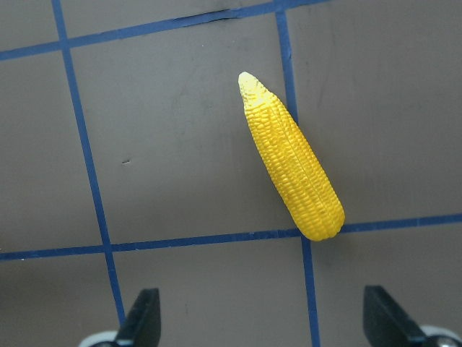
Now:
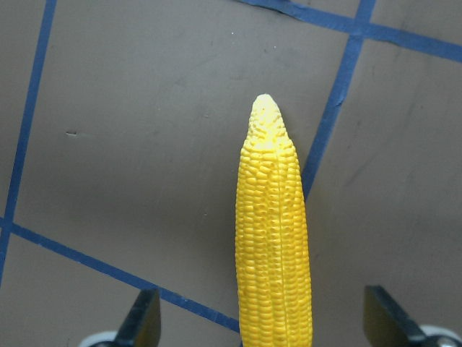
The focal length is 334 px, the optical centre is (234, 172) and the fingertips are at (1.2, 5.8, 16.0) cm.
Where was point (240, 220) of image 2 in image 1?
[264, 155]
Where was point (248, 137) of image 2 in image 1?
[245, 103]
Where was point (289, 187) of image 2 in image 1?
[284, 120]
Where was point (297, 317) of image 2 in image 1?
[326, 195]
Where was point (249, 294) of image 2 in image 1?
[291, 196]
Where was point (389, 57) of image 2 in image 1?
[305, 14]
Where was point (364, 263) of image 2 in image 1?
[353, 147]
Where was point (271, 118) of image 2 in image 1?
[254, 84]
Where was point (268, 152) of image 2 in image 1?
[262, 104]
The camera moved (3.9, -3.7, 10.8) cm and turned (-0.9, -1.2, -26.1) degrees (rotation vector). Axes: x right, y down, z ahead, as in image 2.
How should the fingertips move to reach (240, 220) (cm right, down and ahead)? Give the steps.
In image 1: (264, 155)
Lens distortion: small
Corrected for the turn = (264, 155) rotated by (0.9, 1.2, 26.1) degrees = (276, 166)
Shift in y = 166 - 220 = -54 px
Pixels from centre = 166 - 172 = -6 px
Depth = (focal length * move down - pixels from centre * move ahead) / shift = (334 * (-3.7) - (-6) * 10.8) / (-54) = (-1235.8 - (-64.8)) / (-54) = -1171 / (-54) = 21.7 cm
Right of the camera = (x - centre x) * depth / focal length = (240 - 234) * 21.7 / 334 = 0.4 cm
Down from the camera = (y - centre y) * depth / focal length = (220 - 172) * 21.7 / 334 = 3.1 cm
From the fingertips = (right, down, depth) - fingertips = (0.4, 3.1, 21.7) - (1.2, 5.8, 16.0) = (-0.8, -2.7, 5.7) cm
Between the fingers? no
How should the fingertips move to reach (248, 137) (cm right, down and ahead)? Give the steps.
In image 1: (245, 103)
Lens distortion: small
Corrected for the turn = (245, 103) rotated by (0.9, 1.2, 26.1) degrees = (282, 111)
Shift in x = 282 - 248 = 34 px
Pixels from centre = 282 - 234 = 48 px
Depth = (focal length * move right - pixels from centre * move ahead) / shift = (334 * 3.9 - 48 * 10.8) / 34 = (1302.6 - 518.4) / 34 = 784.2 / 34 = 23.1 cm
Right of the camera = (x - centre x) * depth / focal length = (248 - 234) * 23.1 / 334 = 1.0 cm
Down from the camera = (y - centre y) * depth / focal length = (137 - 172) * 23.1 / 334 = -2.4 cm
From the fingertips = (right, down, depth) - fingertips = (1.0, -2.4, 23.1) - (1.2, 5.8, 16.0) = (-0.2, -8.2, 7.1) cm
Between the fingers? no
